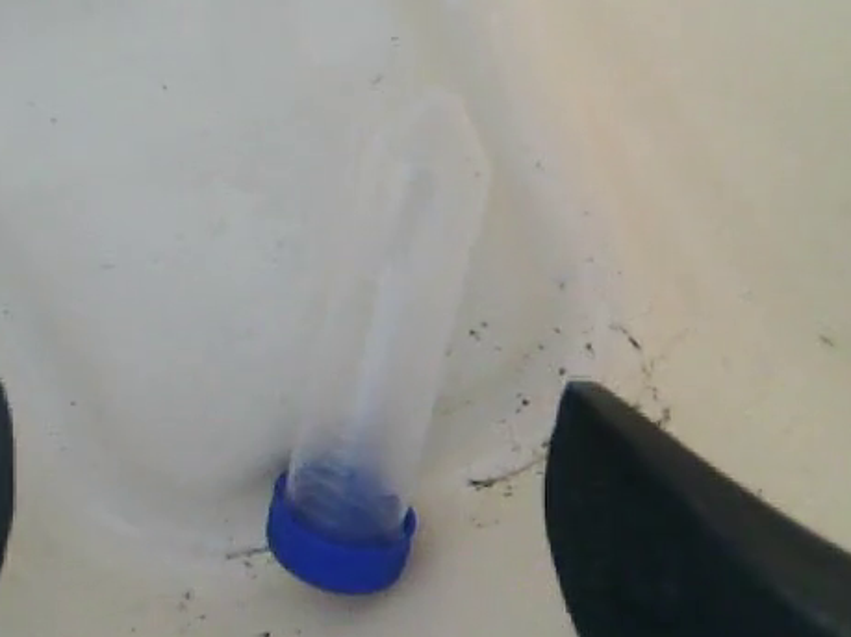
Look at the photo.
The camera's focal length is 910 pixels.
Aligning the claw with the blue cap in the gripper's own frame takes 1.6 cm right and 7.6 cm down.
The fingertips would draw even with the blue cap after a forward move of 6.4 cm.
